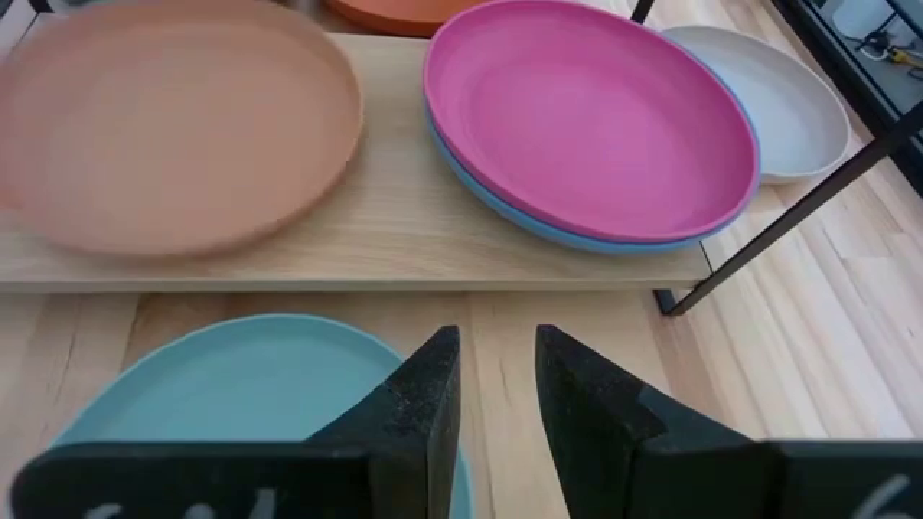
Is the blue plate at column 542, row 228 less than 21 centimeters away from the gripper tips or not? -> yes
